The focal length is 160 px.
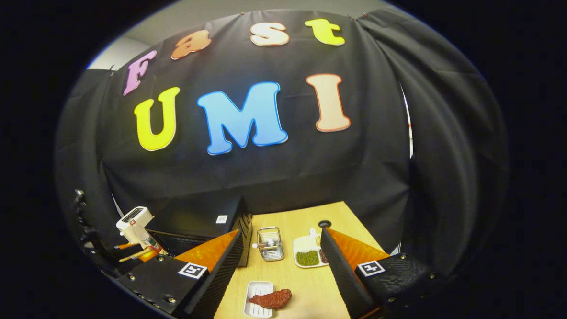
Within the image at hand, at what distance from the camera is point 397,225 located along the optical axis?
621 millimetres

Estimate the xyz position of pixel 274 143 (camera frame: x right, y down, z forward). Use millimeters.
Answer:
(-37, -76, 636)

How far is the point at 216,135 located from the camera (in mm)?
600

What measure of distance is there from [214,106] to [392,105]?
0.854m

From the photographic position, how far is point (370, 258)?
0.234 feet

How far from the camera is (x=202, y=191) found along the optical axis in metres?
0.641

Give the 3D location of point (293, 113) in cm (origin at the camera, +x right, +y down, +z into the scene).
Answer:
(4.2, -21.8, 61.9)

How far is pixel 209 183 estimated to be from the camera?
0.640 meters

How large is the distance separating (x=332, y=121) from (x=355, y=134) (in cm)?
13.2

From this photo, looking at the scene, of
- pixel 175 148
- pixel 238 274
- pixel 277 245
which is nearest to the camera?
pixel 238 274

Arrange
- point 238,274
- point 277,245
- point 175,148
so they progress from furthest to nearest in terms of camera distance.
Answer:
point 175,148 → point 277,245 → point 238,274

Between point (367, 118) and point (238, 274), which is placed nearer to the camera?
point (238, 274)

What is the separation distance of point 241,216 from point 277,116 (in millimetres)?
459

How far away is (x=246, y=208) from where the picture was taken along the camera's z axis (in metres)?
0.559

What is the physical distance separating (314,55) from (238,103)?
45.6 centimetres

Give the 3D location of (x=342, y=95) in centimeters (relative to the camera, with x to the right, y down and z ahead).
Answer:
(27.4, -34.1, 61.7)

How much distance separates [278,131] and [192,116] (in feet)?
1.283

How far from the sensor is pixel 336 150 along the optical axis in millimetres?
659

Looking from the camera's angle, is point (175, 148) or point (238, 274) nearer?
point (238, 274)

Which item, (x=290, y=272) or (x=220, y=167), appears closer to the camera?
(x=290, y=272)

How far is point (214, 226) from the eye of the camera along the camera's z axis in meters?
0.350

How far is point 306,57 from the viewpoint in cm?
57.1

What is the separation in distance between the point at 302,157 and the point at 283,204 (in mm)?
261
